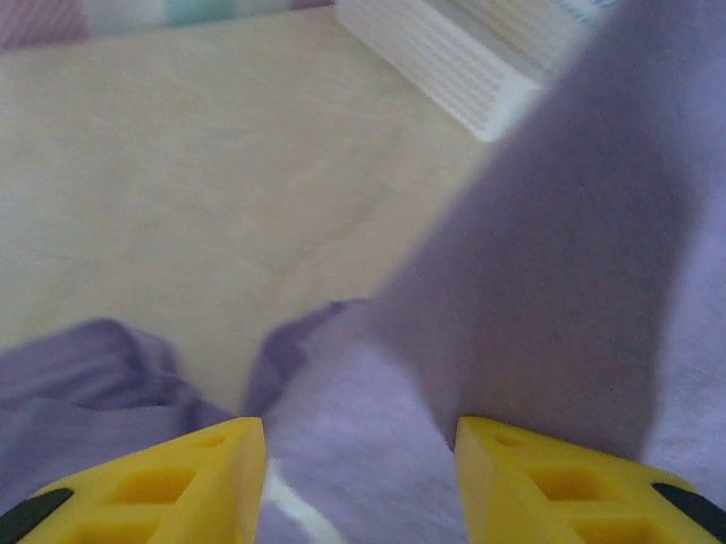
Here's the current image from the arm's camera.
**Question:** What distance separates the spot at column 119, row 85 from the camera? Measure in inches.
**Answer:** 17 in

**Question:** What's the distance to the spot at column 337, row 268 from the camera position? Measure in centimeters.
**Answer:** 37 cm

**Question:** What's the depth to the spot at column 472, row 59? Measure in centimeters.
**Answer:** 44 cm

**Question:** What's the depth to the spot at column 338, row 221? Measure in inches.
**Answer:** 16 in

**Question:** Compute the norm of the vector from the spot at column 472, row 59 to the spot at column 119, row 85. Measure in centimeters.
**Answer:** 35 cm

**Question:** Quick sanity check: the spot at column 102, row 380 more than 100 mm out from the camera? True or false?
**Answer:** True

